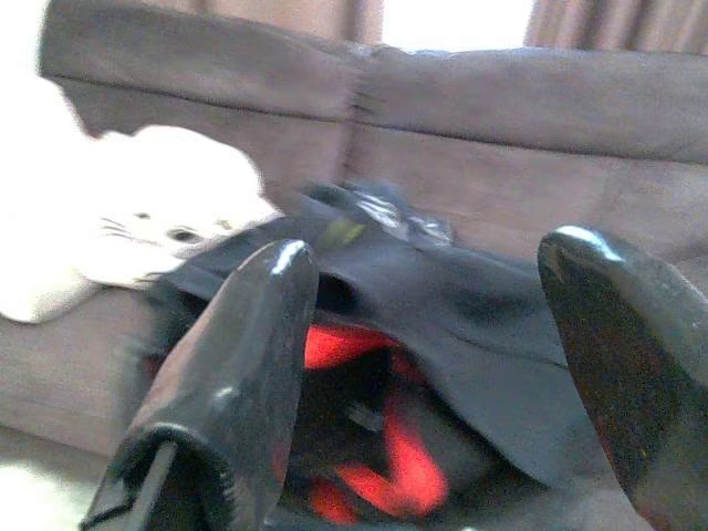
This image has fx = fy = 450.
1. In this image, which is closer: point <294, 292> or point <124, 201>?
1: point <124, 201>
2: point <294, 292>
2
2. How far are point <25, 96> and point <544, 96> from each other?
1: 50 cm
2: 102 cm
2
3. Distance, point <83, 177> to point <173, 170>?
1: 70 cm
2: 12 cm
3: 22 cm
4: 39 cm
3
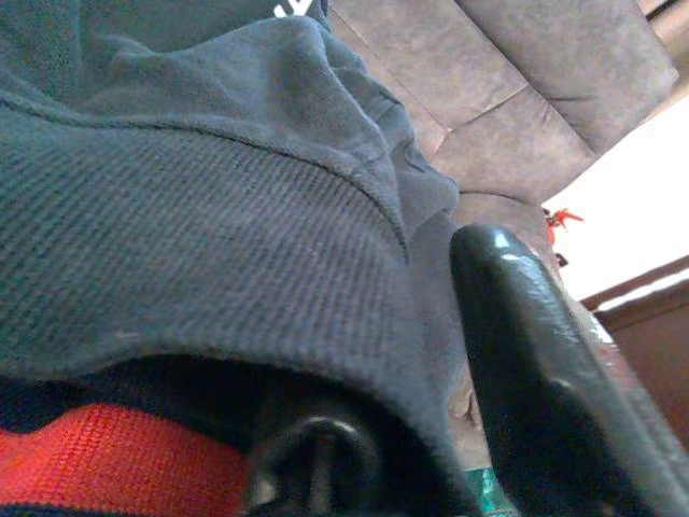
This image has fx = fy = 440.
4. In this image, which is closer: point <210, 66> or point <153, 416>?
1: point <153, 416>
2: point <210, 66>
1
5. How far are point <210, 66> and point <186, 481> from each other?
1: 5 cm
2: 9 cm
2
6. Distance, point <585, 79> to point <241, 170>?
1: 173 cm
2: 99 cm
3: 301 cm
2
